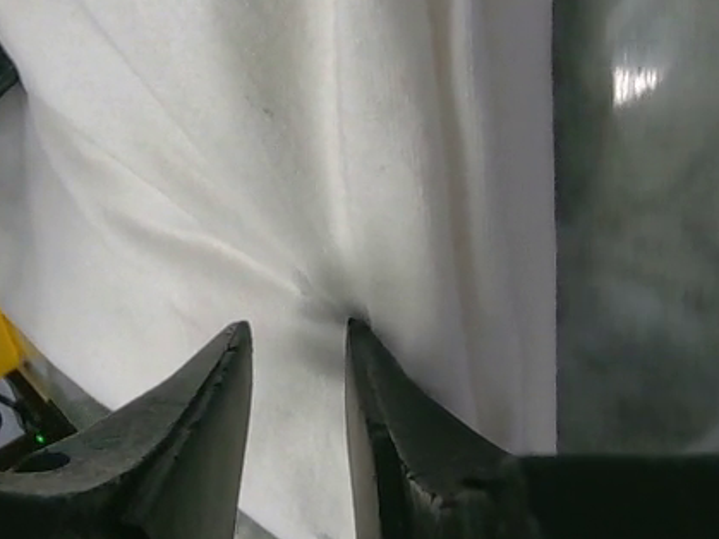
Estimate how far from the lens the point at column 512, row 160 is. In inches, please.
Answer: 4.0 inches
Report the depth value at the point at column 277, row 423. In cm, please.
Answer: 17.2 centimetres
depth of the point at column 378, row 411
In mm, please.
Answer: 95 millimetres
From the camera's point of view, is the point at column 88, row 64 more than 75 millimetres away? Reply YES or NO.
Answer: YES
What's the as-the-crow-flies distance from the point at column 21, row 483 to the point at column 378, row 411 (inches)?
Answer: 1.9 inches
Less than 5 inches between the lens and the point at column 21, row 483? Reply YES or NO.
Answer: YES
